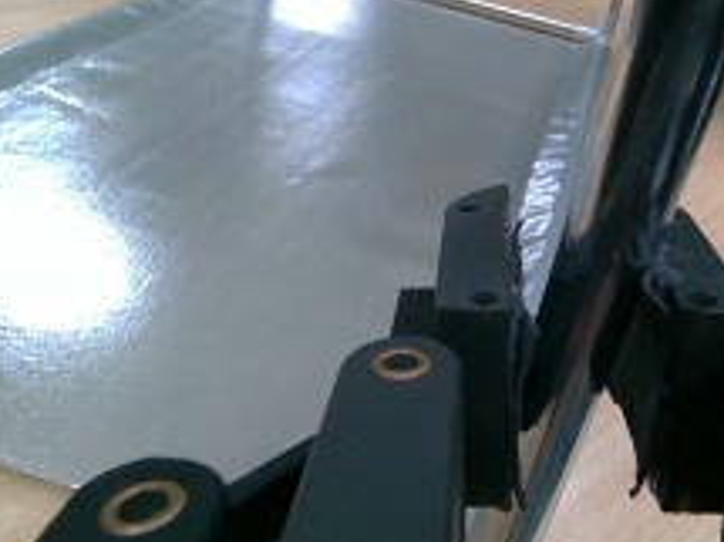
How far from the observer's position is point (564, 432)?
3.59 inches

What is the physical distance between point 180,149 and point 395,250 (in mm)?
108

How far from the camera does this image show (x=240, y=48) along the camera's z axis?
0.418 m

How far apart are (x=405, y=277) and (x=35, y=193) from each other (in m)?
0.138

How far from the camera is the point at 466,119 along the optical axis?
381 mm

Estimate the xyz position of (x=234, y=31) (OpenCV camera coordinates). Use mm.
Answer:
(-72, -139, 437)

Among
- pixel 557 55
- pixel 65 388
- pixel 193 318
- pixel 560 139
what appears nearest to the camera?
pixel 65 388

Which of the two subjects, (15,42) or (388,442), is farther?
(15,42)

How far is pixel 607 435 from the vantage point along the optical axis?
0.700 ft

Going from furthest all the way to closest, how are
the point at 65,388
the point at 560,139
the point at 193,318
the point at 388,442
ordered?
the point at 560,139
the point at 193,318
the point at 65,388
the point at 388,442

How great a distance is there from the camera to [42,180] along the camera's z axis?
29.5cm

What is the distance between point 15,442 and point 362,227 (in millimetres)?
138

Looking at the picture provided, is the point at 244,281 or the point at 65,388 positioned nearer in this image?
the point at 65,388

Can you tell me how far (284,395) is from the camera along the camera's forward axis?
21.9cm

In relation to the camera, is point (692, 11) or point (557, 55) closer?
point (692, 11)

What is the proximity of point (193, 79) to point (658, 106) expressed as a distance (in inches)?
13.35

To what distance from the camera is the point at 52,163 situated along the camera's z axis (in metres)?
0.305

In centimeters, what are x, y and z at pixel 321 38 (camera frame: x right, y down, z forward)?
(-2.3, -14.0, 44.6)

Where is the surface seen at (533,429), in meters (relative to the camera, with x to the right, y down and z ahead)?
(0.022, 0.020, 0.092)

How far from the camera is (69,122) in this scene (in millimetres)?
332

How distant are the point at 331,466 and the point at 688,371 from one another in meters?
0.039

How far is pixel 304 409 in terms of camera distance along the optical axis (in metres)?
0.215
